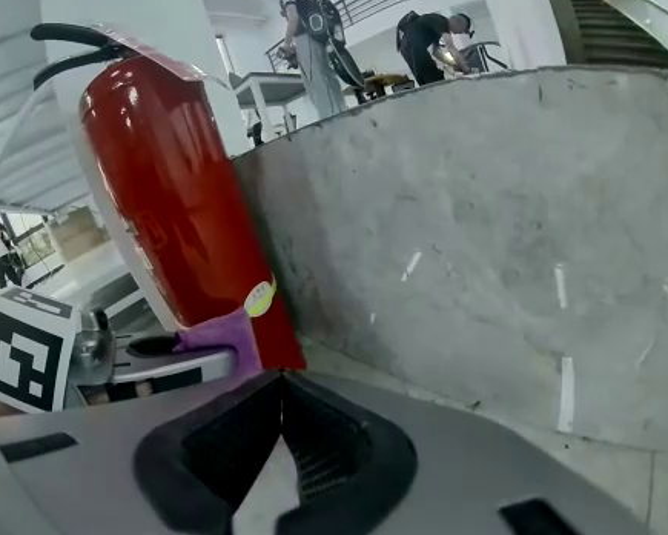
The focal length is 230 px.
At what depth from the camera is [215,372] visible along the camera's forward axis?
0.536 feet

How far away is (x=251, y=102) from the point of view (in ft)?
6.17

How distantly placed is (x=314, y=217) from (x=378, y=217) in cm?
7.3

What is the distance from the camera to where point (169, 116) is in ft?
0.44

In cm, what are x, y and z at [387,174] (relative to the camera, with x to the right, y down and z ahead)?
(4.2, -6.9, 16.9)

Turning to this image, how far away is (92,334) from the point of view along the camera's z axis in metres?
0.12

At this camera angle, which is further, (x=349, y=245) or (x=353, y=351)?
(x=353, y=351)

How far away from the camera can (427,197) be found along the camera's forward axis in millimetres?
161

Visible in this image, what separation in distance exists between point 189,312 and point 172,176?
13.2 cm

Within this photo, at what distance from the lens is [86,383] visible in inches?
3.45

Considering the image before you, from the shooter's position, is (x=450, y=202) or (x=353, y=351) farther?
(x=353, y=351)

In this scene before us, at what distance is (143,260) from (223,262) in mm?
80

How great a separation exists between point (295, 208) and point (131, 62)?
0.684 ft

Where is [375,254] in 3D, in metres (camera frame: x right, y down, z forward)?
(0.038, -0.012, 0.216)

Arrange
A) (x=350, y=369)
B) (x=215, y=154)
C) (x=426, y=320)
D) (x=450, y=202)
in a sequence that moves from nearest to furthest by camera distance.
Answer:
(x=450, y=202), (x=215, y=154), (x=426, y=320), (x=350, y=369)

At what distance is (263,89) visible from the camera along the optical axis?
170.0cm

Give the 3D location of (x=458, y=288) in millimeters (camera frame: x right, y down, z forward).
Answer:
(101, 17, 183)

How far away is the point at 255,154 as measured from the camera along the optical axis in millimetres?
234

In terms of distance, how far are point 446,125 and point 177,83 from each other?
20.6cm

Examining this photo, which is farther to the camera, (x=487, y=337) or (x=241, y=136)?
(x=241, y=136)

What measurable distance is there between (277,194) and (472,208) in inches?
7.62

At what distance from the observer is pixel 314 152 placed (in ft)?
0.64

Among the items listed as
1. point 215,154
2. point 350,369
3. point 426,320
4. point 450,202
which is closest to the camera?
point 450,202
